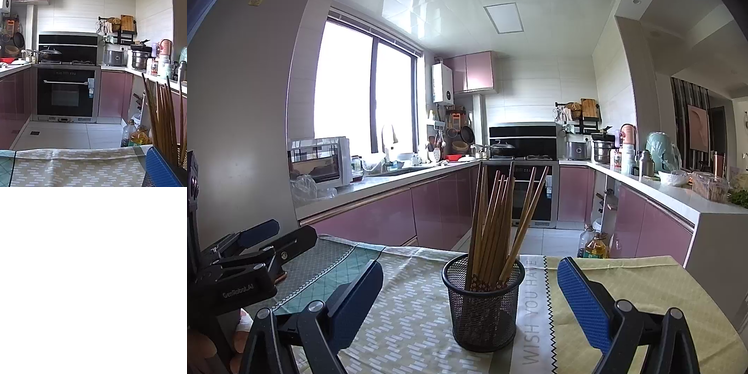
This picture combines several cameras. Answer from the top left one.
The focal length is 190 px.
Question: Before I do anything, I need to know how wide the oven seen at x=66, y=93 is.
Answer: 0.87 meters

